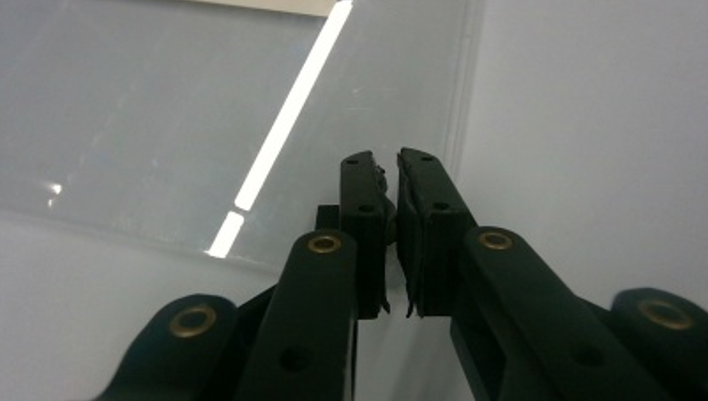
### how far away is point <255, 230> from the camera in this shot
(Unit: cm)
10.7cm

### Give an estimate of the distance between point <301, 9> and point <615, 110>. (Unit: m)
0.115m

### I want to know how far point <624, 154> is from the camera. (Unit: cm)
11.7cm

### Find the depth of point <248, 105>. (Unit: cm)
13.3cm

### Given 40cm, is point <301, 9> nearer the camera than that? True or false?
true

